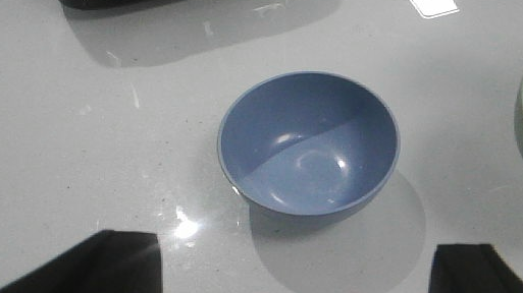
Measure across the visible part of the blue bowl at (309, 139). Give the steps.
Real span ≈ 13.1 cm
Edges: (218, 143), (398, 148)
Span in pixels = sqrt((398 - 218)^2 + (148 - 143)^2) = 180 px
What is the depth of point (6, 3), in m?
0.57
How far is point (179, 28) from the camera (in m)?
0.53
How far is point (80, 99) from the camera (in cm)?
47.6
